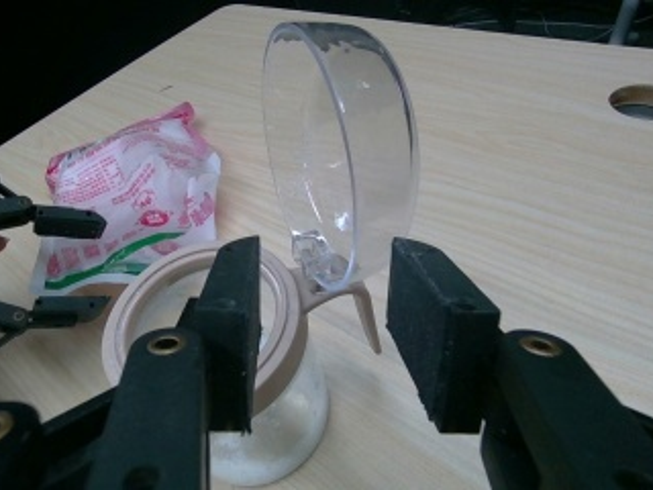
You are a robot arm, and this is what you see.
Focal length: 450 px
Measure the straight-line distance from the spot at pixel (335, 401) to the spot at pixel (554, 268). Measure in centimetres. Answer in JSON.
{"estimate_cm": 15.2}
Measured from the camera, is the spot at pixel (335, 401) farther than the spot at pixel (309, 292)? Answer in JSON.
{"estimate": true}
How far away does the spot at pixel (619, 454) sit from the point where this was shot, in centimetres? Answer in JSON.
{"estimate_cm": 5.1}
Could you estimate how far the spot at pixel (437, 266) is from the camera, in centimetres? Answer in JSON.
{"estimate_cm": 8.9}
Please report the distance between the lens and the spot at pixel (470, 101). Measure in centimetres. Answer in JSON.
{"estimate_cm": 39.9}
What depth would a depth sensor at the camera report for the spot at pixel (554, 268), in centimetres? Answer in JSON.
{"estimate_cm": 27.5}
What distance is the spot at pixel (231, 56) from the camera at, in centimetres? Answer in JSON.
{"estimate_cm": 53.0}
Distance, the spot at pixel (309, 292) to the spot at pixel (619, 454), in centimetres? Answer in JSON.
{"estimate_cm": 13.0}
